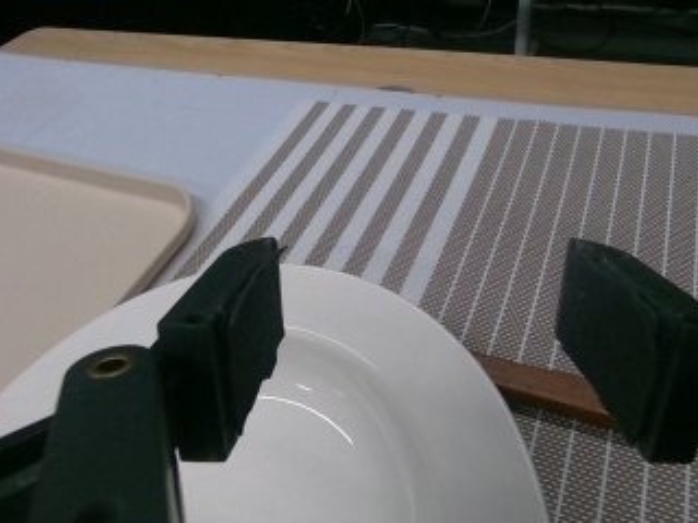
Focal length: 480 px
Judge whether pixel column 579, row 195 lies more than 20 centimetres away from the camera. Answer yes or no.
Yes
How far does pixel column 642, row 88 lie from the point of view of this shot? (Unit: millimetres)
Approximately 319 millimetres
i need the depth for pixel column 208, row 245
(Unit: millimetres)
Approximately 278 millimetres
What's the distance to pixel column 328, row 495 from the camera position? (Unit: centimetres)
Approximately 17.3 centimetres
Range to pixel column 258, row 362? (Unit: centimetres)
Approximately 8.7 centimetres
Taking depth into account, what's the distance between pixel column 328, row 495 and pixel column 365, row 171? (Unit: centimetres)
Approximately 18.5 centimetres
